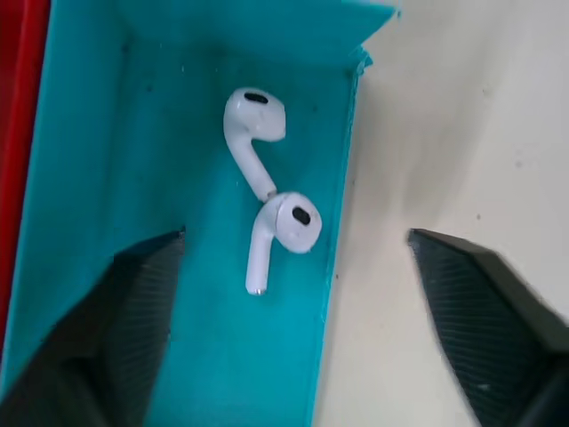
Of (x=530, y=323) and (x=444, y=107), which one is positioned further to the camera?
(x=444, y=107)

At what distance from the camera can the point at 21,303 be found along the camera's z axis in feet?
0.256

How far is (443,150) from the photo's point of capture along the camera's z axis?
0.427ft

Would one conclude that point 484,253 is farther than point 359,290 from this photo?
No

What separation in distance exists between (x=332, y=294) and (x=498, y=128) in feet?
0.291

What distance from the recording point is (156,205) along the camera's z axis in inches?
4.51

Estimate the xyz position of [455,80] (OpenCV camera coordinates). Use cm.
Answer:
(6.6, -4.9, 12.9)

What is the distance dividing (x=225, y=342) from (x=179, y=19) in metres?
0.100

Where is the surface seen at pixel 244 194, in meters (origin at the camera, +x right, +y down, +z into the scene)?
(-0.011, -0.006, 0.117)

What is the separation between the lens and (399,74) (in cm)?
12.6

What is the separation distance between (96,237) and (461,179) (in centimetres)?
13.0

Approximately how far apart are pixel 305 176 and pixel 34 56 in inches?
3.09

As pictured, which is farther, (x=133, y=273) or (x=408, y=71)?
(x=408, y=71)

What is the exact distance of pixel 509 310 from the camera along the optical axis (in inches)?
2.48

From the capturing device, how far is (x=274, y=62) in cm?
11.7

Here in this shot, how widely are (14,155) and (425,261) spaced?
103mm

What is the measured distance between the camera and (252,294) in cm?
11.6

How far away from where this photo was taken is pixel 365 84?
126 millimetres

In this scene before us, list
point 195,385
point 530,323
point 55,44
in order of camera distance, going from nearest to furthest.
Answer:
1. point 530,323
2. point 55,44
3. point 195,385

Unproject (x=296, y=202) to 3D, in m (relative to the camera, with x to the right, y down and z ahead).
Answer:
(0.005, -0.003, 0.104)

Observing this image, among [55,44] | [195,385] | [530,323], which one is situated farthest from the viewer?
[195,385]

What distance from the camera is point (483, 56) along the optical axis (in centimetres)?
13.0
